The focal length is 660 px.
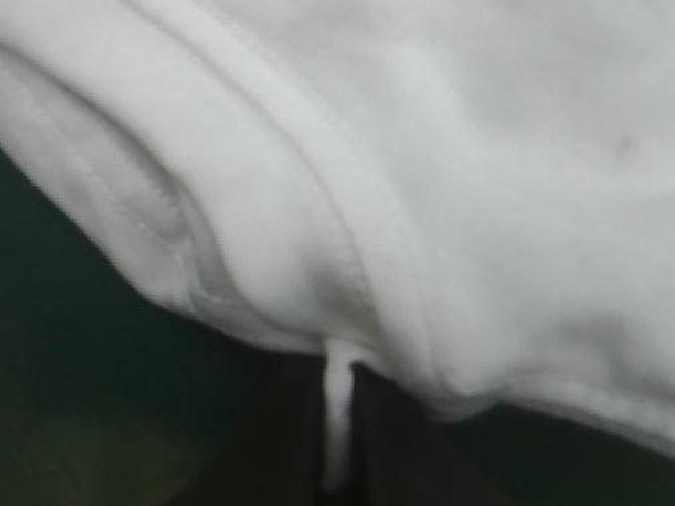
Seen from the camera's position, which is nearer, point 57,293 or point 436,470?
point 436,470

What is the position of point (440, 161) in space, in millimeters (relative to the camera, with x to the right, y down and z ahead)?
(17, -16, 111)

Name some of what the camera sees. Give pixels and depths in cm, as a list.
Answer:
- hem [337,412]: 10.5 cm
- T-shirt [514,128]: 11.6 cm

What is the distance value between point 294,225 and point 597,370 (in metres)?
0.060

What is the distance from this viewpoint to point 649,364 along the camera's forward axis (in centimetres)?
11.8

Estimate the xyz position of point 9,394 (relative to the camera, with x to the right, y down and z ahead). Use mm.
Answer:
(-55, 24, 113)

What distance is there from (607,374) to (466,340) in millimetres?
31

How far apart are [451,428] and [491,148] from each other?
0.164ft

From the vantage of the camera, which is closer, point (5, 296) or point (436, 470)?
point (436, 470)

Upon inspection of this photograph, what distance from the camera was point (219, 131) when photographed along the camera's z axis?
10.3 centimetres

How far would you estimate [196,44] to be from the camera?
0.104 metres

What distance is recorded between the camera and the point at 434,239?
10.8cm

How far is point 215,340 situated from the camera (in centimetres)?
11.4

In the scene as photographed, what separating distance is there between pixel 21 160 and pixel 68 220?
0.012 m

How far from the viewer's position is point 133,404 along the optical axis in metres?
0.114

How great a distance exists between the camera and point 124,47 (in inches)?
4.02

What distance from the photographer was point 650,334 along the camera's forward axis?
117 mm
